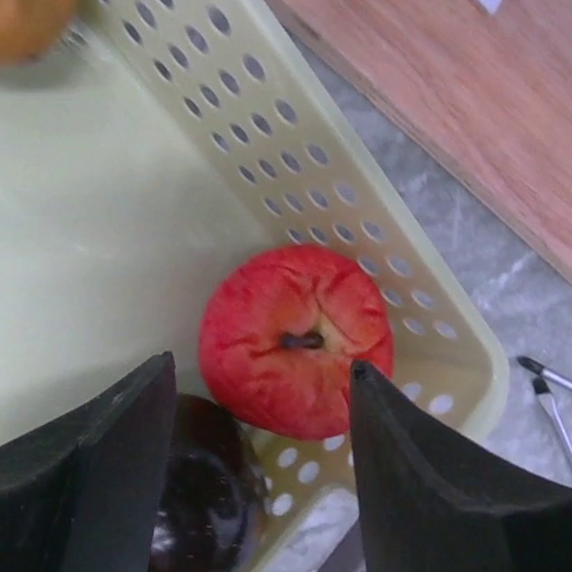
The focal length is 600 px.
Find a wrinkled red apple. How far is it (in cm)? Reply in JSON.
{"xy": [294, 322], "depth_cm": 18.4}
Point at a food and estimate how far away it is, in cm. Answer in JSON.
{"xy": [212, 513], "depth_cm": 17.8}
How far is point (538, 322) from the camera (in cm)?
32.1
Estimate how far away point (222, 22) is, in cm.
16.2
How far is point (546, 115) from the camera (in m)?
0.296
